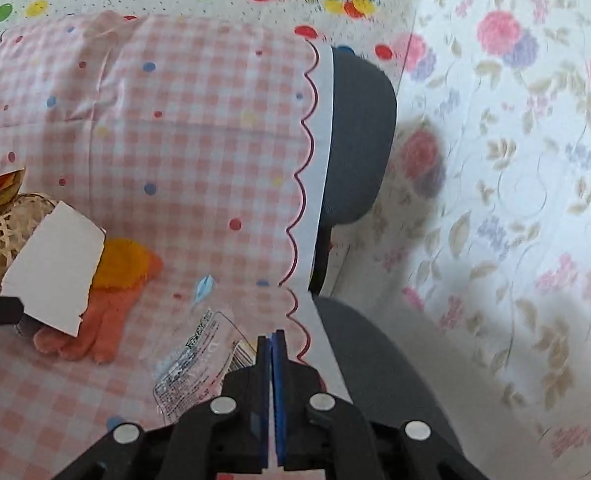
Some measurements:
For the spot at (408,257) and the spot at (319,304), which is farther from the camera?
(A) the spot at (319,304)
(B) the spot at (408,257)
B

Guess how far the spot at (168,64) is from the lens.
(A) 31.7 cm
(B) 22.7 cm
A

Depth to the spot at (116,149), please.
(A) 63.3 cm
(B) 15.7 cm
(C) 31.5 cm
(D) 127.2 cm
C

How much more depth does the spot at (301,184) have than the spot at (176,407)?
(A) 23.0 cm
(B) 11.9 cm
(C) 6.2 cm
A

